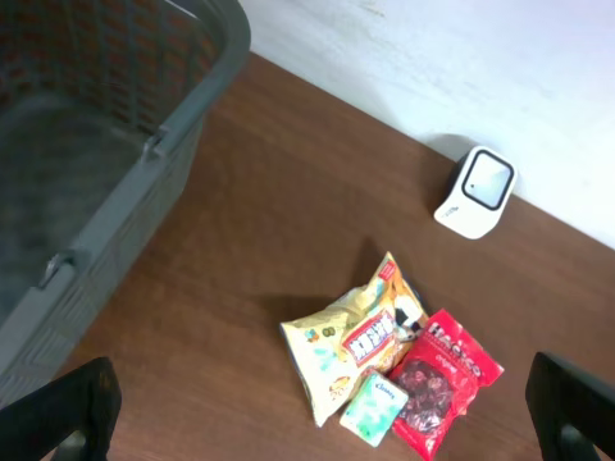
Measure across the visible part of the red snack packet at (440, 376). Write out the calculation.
True size ≈ 15.8 cm
Endpoints: (395, 431), (472, 338)
Size in the image = √((472 - 395)² + (431 - 338)²) = 121 px
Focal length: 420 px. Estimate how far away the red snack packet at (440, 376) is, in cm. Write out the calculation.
Distance = focal length × true size / size in the image = 420 × 15.8 / 121 = 54.8 cm
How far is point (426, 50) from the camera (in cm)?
59.9
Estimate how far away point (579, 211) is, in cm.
75.8
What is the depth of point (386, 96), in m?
0.69
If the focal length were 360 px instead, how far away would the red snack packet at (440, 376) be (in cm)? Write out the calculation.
Distance = focal length × true size / size in the image = 360 × 15.8 / 121 = 47.0 cm
